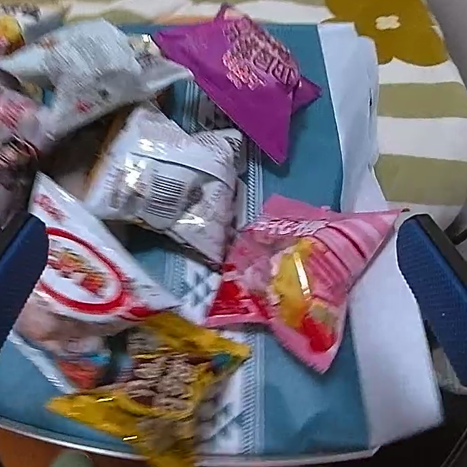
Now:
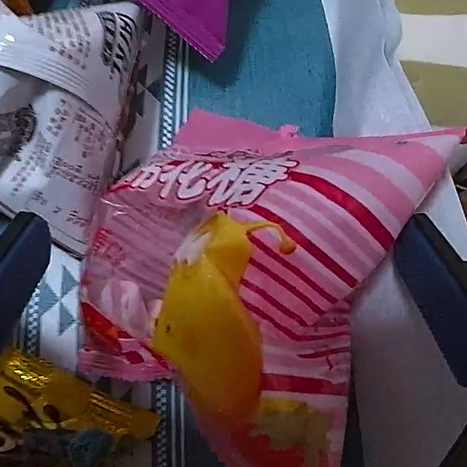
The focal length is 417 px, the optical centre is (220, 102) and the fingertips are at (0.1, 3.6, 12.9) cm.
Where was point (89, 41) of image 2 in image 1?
[229, 156]
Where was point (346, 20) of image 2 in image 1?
[350, 143]
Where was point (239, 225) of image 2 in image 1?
[308, 242]
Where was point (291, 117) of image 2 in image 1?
[318, 196]
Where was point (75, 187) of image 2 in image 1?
[220, 226]
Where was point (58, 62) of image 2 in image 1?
[219, 167]
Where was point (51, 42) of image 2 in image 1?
[215, 157]
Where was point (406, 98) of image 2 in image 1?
[378, 191]
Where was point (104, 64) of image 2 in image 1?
[234, 167]
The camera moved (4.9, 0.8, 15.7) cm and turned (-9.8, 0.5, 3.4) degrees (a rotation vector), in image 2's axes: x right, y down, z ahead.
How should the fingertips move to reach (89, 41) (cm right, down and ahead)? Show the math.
Match in image 1: (229, 156)
Lens distortion: small
Without the rotation = (229, 156) rotated by (9.8, -0.5, -3.4) degrees = (226, 84)
Parallax in x = 226 - 89 = 137 px
Pixels from centre = 226 - 220 = 6 px
Depth = (focal length · move right - pixels from centre · move ahead) / parallax = (417 · 4.9 - 6 · 15.7) / 137 = (2043.3 - 94.2) / 137 = 1949.1 / 137 = 14.2 cm
Right of the camera ≈ -4.7 cm
Down from the camera ≈ -2.2 cm
From the fingertips = (right, down, depth) - fingertips = (-4.7, -2.2, 14.2) - (0.1, 3.6, 12.9) = (-4.8, -5.8, 1.3) cm
Would the fingertips close on that exact spot? no
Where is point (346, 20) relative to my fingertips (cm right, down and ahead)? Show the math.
Match in image 1: (350, 143)
Lens distortion: too large to triangulate
Estimated depth ≈ 19.7 cm
Right of the camera ≈ 6.2 cm
Down from the camera ≈ -4.0 cm
From the fingertips = (right, down, depth) - fingertips = (6.2, -4.0, 19.7) - (0.1, 3.6, 12.9) = (6.1, -7.6, 6.8) cm
Would the fingertips close on that exact spot? no
